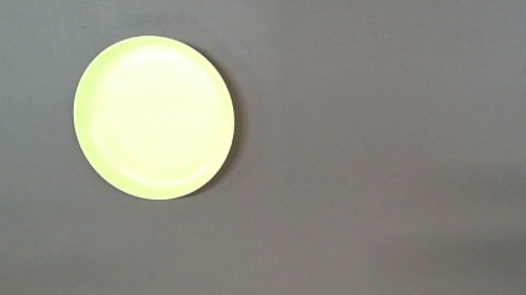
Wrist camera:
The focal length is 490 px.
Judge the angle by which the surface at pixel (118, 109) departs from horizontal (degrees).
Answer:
2 deg
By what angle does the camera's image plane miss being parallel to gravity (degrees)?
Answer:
80 deg
